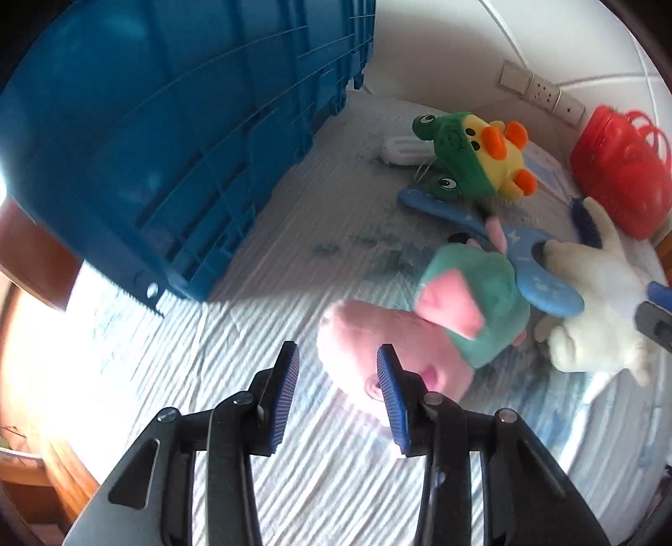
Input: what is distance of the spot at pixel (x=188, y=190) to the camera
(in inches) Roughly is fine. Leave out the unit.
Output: 5
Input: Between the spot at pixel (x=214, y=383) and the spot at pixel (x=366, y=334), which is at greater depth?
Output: spot at pixel (x=214, y=383)
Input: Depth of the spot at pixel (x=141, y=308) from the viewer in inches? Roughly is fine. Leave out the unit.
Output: 9
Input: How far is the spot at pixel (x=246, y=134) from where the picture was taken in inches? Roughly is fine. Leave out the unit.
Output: 6
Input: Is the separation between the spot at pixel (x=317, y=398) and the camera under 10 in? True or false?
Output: True.
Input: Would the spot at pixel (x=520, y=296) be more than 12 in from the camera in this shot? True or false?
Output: False.
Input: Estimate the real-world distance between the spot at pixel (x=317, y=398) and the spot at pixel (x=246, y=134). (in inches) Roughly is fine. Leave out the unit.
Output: 9
